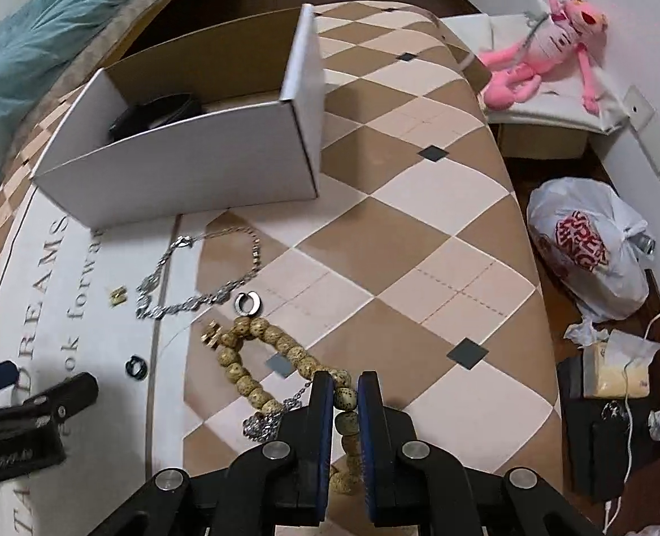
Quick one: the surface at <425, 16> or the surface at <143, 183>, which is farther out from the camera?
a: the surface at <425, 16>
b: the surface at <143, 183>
a: the surface at <425, 16>
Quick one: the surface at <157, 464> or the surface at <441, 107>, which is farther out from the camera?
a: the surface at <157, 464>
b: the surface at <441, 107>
b: the surface at <441, 107>
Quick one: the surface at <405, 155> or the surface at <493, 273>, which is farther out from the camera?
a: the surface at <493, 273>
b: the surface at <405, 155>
b: the surface at <405, 155>
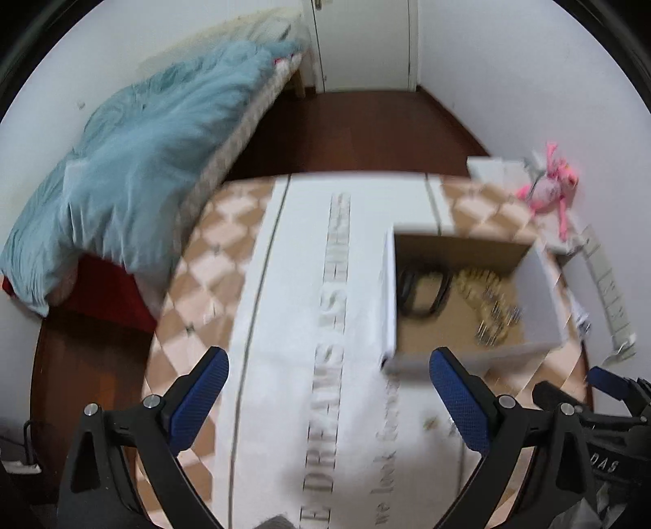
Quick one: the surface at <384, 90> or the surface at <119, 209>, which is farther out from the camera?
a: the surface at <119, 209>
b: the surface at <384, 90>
b: the surface at <384, 90>
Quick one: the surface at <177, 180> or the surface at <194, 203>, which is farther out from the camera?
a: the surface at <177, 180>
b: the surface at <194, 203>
b: the surface at <194, 203>
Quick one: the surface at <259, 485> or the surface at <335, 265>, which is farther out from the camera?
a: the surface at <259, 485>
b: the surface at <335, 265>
b: the surface at <335, 265>
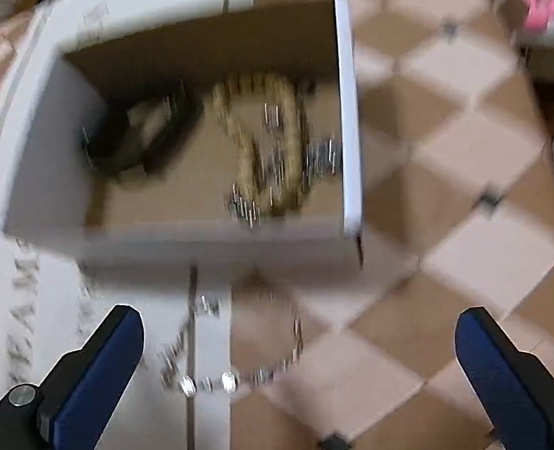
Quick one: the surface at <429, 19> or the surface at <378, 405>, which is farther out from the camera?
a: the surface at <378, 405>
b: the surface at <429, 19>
b: the surface at <429, 19>
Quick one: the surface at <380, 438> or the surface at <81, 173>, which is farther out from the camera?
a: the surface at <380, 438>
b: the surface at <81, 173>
b: the surface at <81, 173>
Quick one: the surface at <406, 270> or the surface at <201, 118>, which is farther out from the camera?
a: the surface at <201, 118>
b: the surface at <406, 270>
a: the surface at <201, 118>
